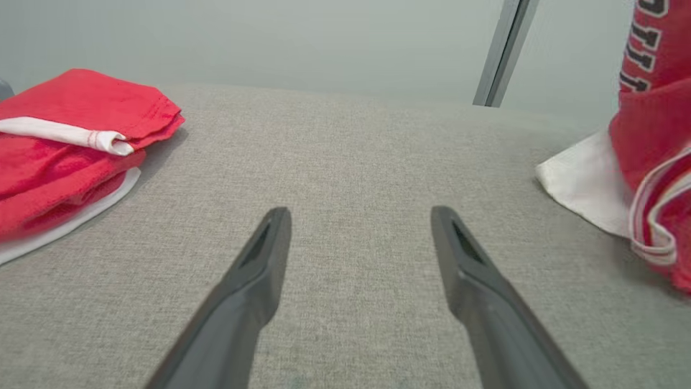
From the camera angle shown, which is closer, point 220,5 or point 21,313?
point 21,313

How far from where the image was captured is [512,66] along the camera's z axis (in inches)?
25.86

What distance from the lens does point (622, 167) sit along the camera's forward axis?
23.8 cm

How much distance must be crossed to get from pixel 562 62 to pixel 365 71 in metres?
0.388

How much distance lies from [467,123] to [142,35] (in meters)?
0.573

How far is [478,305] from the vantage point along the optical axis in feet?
0.248

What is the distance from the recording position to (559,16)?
1.947 ft

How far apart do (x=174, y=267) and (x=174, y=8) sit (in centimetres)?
55.1

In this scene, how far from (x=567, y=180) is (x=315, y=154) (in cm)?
19.9

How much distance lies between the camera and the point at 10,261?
7.73 inches

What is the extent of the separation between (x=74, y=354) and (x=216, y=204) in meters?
0.103

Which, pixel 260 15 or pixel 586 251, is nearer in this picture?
pixel 586 251

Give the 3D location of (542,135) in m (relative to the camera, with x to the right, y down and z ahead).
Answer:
(0.203, -0.060, 0.350)

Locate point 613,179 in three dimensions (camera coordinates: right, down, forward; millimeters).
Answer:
(199, -11, 249)

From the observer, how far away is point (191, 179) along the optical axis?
0.836 ft

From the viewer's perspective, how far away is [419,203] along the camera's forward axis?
9.76 inches

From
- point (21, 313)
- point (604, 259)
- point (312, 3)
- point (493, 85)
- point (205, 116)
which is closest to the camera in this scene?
point (21, 313)

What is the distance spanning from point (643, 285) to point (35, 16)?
2.867 feet

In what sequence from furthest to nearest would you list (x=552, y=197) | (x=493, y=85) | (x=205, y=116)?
(x=493, y=85)
(x=205, y=116)
(x=552, y=197)

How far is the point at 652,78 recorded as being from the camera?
8.27 inches

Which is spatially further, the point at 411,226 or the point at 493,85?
the point at 493,85

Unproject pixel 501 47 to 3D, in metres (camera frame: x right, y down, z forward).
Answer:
(0.293, -0.277, 0.630)

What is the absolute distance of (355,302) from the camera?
18.9 centimetres
